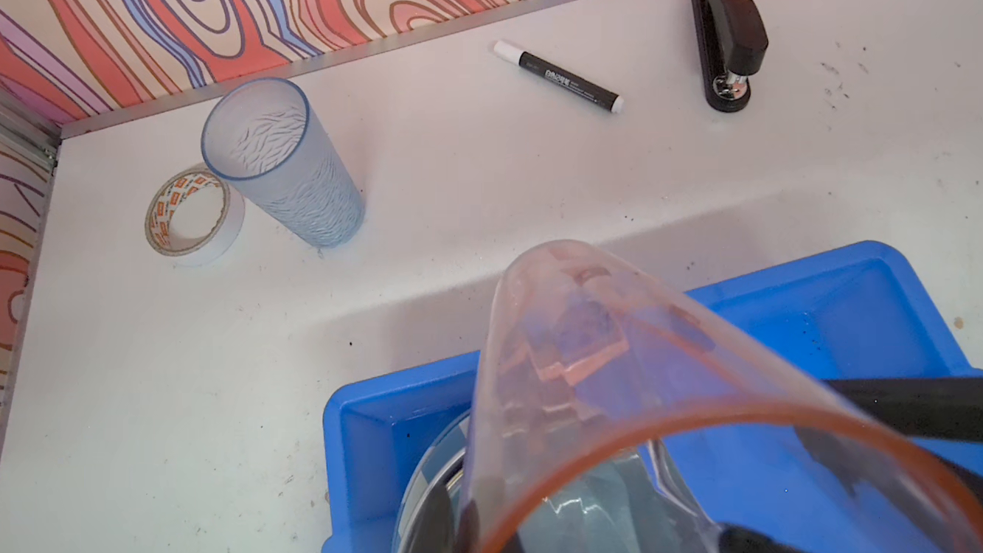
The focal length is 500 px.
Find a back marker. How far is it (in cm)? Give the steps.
Location: (556, 77)
Edge pixels: (492, 45), (620, 106)
Apparent size = sqrt((620 - 492)**2 + (106 - 45)**2) = 142 px
Real size ~ 14.4 cm
Distance = focal length * real size / apparent size = 500 * 14.4 / 142 = 50.7 cm
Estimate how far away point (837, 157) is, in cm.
42.3
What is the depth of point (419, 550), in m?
0.076
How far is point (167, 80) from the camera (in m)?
0.589
